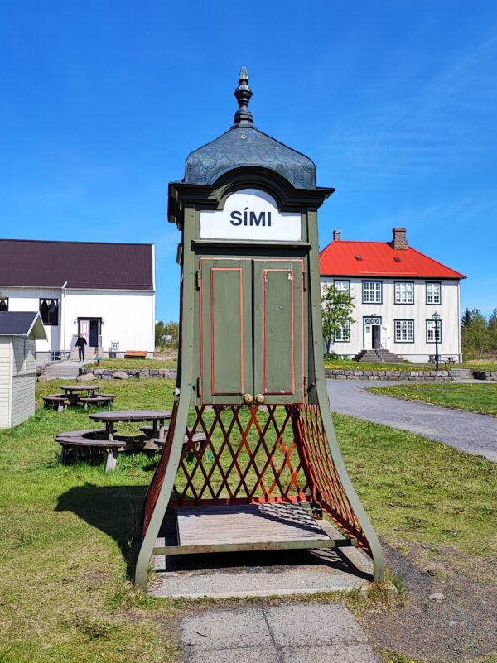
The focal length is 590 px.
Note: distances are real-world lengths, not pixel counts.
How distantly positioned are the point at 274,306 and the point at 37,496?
4318 millimetres

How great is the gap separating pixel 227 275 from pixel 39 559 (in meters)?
2.91

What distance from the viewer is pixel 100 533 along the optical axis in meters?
5.75

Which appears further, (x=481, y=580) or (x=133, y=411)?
(x=133, y=411)

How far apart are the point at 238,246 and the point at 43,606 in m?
3.01

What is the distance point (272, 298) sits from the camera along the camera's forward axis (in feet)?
15.8

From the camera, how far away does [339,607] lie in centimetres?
411

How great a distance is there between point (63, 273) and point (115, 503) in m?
36.8

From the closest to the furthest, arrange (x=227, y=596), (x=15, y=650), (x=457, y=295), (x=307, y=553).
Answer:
(x=15, y=650), (x=227, y=596), (x=307, y=553), (x=457, y=295)

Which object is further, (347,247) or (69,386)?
(347,247)

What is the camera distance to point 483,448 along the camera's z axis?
35.9 feet

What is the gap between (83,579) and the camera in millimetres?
4565

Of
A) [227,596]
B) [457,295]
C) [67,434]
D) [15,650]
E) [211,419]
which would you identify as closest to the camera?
[15,650]

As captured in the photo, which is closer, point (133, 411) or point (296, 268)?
point (296, 268)

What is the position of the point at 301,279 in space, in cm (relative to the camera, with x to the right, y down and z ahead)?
(43, -43, 487)

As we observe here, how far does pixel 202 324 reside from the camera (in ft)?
15.4

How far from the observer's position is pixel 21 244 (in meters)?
43.9

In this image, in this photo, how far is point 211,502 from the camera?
6.08 metres

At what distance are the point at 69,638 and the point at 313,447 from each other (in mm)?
3023

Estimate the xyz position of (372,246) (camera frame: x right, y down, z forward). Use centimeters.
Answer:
(1041, -719, 4963)

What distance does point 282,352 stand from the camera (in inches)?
190

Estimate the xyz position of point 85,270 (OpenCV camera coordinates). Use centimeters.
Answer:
(-1160, -437, 4179)

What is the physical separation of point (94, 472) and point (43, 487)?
1.06 metres
